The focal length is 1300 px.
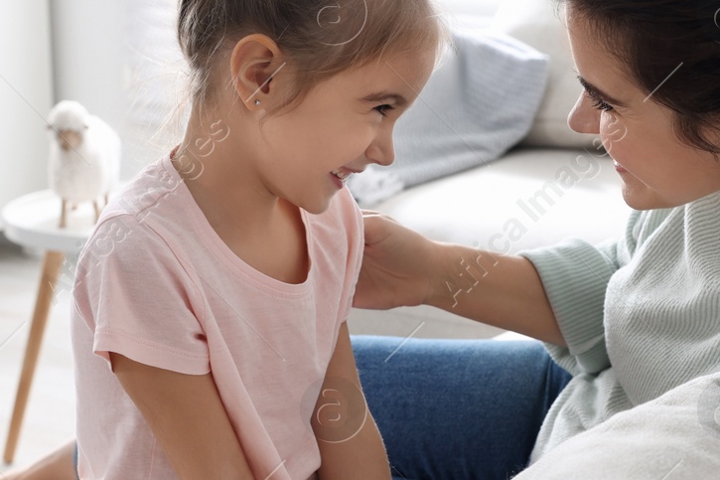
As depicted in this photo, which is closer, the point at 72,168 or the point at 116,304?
the point at 116,304

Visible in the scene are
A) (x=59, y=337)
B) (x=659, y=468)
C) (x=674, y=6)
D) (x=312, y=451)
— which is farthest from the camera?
(x=59, y=337)

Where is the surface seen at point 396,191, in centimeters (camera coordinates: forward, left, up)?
(241, -7, 9)

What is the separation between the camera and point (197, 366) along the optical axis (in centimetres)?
103

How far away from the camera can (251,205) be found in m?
1.13

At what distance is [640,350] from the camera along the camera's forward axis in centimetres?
112

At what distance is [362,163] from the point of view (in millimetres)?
1106

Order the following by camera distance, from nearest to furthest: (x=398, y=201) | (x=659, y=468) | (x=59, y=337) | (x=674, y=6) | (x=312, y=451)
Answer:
(x=659, y=468) → (x=674, y=6) → (x=312, y=451) → (x=398, y=201) → (x=59, y=337)

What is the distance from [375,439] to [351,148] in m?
0.31

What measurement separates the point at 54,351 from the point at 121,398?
196 cm

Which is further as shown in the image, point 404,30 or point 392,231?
point 392,231

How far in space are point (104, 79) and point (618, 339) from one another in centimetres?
277

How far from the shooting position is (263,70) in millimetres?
1069

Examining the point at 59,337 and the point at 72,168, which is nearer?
the point at 72,168

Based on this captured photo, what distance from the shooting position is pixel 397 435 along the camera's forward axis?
1.35 metres

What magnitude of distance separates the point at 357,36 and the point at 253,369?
295 millimetres

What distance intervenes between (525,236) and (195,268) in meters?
1.21

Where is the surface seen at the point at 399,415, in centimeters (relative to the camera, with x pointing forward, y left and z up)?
(135, -4, -18)

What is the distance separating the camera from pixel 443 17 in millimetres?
1173

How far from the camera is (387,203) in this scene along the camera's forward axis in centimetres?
237

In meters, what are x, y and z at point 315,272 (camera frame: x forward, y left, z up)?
(1.18, 0.04, -0.03)

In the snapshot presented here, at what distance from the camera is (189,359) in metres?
1.03

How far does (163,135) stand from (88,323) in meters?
0.25
